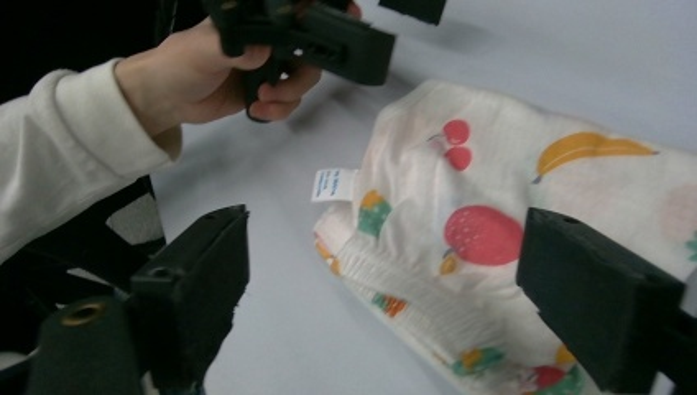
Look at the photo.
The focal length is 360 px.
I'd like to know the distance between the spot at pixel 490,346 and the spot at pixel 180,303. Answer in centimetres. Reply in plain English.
A string stretched from the spot at pixel 490,346 to the spot at pixel 180,303 would measure 12.5cm.
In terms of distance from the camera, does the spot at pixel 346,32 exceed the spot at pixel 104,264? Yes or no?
no
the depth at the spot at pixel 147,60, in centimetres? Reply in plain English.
The range from the camera to the spot at pixel 147,60 is 24.4cm.
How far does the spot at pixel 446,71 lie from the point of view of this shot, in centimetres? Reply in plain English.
From the lens, the spot at pixel 446,71 is about 24.9cm away.
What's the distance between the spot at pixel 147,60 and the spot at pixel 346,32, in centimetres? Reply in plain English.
The 3D distance between the spot at pixel 147,60 and the spot at pixel 346,32 comes to 17.4cm.
